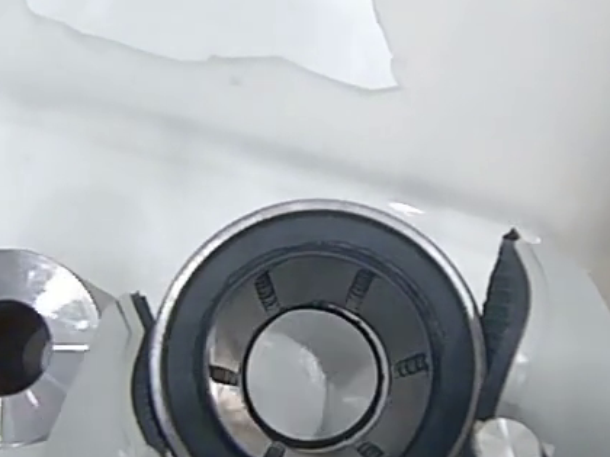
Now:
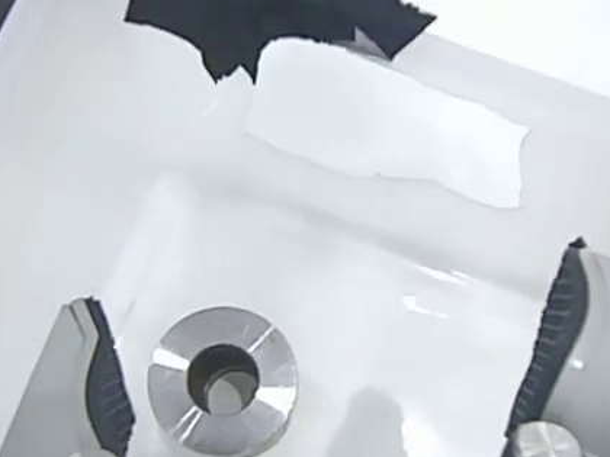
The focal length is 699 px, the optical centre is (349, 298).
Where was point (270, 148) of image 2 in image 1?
[75, 34]
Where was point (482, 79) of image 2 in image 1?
out of view
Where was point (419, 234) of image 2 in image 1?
[291, 135]
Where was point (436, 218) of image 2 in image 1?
[303, 111]
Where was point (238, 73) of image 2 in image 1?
out of view
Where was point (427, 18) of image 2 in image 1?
out of view
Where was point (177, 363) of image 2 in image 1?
out of view
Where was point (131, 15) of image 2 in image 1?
out of view
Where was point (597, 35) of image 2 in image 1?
out of view
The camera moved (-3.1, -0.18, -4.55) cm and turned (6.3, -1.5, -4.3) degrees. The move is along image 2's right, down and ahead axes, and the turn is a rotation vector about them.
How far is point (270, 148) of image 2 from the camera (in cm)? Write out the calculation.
In image 1: (75, 34)
Lens distortion: small
With the camera's turn undone = (75, 34) rotated by (-6.3, 1.5, 4.3) degrees = (122, 103)
Parallax in x = 122 − 270 = -148 px
Pixels from centre = 122 − 349 = -227 px
Depth = (focal length × move right − pixels from centre × move ahead) ÷ parallax = (699 × (-3.1) − (-227) × (-4.55)) ÷ (-148) = (-2166.9 − 1032.85) ÷ (-148) = -3199.75 ÷ (-148) = 21.6 cm
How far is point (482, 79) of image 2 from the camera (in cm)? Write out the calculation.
In image 1: out of view, so can't triangulate
Estimated depth ≈ 15.1 cm
